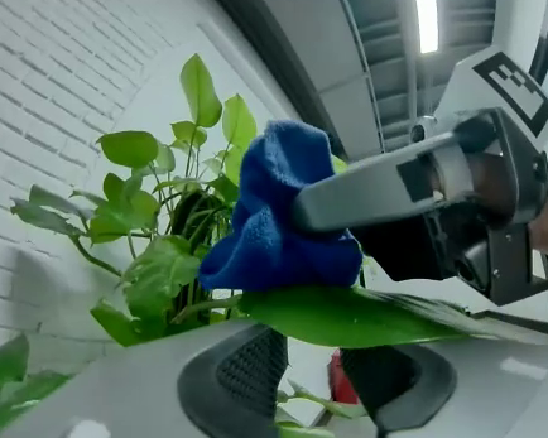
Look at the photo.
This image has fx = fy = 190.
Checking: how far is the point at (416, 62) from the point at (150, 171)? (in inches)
106.6
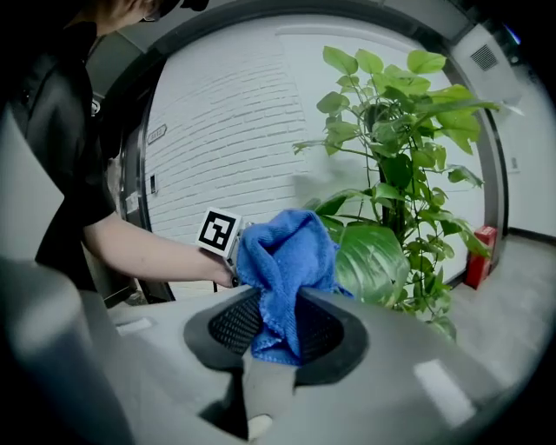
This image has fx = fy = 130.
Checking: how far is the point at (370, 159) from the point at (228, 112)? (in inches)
37.0
